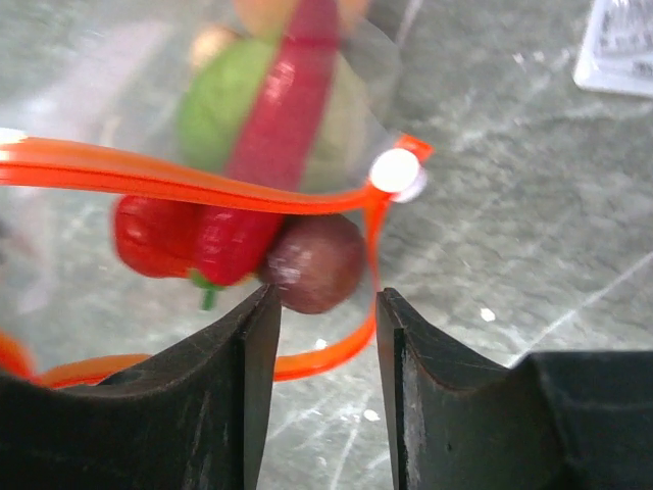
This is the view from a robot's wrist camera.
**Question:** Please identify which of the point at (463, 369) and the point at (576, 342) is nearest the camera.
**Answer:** point at (463, 369)

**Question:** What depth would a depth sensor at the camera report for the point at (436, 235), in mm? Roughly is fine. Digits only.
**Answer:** 259

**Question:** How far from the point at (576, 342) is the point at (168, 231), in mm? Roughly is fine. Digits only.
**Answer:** 219

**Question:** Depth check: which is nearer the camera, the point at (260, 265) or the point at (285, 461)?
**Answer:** point at (260, 265)

